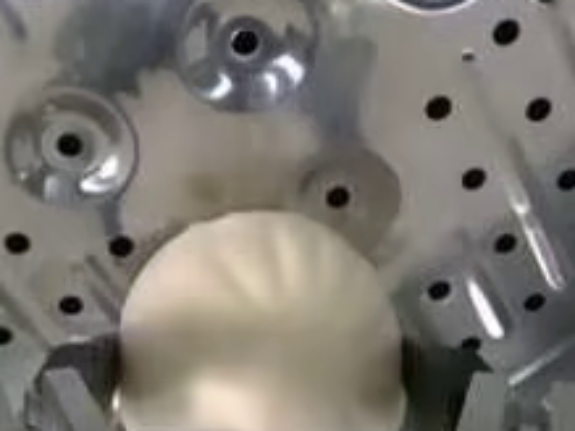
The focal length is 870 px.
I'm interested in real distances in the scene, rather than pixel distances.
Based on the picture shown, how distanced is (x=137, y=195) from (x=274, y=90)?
4.5cm

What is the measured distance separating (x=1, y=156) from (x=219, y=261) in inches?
2.43

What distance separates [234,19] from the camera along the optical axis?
0.20 metres

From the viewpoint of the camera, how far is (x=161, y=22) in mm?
200

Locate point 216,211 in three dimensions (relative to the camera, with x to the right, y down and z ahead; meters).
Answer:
(-0.019, -0.001, 0.228)

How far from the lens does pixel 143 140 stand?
215 mm

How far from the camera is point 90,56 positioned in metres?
0.20

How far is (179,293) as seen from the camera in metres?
0.23

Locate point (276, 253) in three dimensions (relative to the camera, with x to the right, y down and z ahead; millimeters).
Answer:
(-3, 10, 230)

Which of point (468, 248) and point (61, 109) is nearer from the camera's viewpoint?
point (61, 109)

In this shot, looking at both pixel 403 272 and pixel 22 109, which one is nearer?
pixel 22 109

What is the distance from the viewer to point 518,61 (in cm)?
21.7

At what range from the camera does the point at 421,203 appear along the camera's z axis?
0.770ft

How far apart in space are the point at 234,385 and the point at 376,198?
61mm

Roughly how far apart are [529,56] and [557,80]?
0.01 meters

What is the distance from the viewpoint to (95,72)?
0.20 metres

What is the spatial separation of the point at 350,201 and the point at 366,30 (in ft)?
0.15

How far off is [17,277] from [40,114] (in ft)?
0.16

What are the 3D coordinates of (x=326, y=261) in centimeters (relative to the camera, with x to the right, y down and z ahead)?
(1.0, 1.2, 23.3)

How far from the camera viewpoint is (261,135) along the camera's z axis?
0.22 meters
